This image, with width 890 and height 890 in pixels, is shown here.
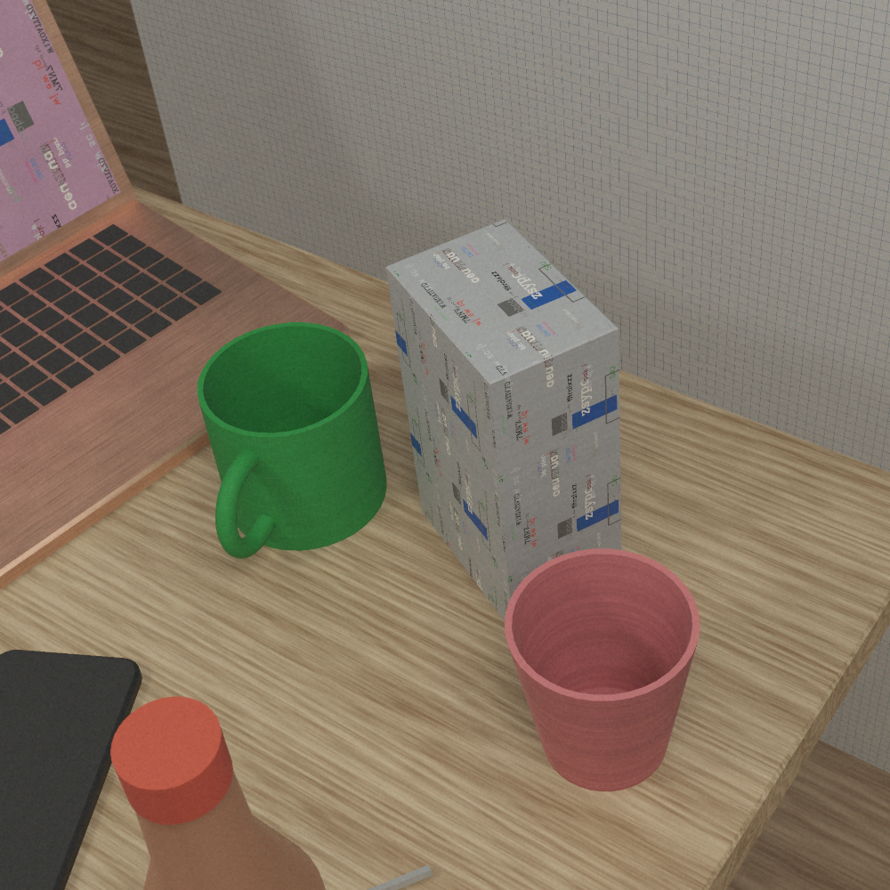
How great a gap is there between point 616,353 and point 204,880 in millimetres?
295

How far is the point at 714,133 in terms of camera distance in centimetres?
107.6

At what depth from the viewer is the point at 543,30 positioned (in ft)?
3.641

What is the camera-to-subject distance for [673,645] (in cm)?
63.5

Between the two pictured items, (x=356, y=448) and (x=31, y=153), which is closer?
(x=356, y=448)

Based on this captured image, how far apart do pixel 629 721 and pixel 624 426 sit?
243mm

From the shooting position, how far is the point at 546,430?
0.636m

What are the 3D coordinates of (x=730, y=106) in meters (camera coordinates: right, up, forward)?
(0.200, 0.237, 1.052)

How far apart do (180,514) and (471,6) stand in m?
0.531

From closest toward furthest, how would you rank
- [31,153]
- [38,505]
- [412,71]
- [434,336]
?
[434,336] < [38,505] < [31,153] < [412,71]

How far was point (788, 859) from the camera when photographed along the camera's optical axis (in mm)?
1371

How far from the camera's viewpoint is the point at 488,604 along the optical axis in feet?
2.386

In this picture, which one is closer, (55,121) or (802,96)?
(55,121)

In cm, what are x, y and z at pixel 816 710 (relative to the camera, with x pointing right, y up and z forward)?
(16.5, -11.8, 66.8)

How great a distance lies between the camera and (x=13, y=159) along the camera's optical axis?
0.926 metres

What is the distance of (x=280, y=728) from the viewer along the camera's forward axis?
2.251ft

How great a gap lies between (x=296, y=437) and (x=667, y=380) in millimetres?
617

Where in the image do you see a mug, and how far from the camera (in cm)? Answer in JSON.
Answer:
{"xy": [297, 467], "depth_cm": 72.3}

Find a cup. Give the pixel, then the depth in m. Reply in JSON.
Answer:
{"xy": [602, 651], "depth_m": 0.668}
